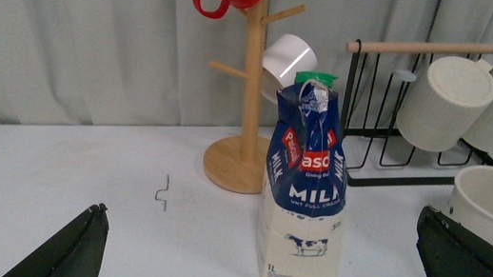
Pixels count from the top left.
What is the remaining forward travel for the fingers to reach the milk at (304, 188)? In inches, please. Reply in plain English.
The milk at (304, 188) lies ahead of the gripper tips, along the gripper axis, by 6.1 inches.

Quick one: lateral offset from the jaws to the cup at (491, 203)? In inches, please. Reply in plain English.
I need to move sideways to line up with the cup at (491, 203), and the move is 11.4 inches to the right.

How far forward is the cup at (491, 203), measured from the fingertips along where the gripper points? In inches, please. Reply in plain English.
The axial distance from the jaws to the cup at (491, 203) is 9.5 inches.

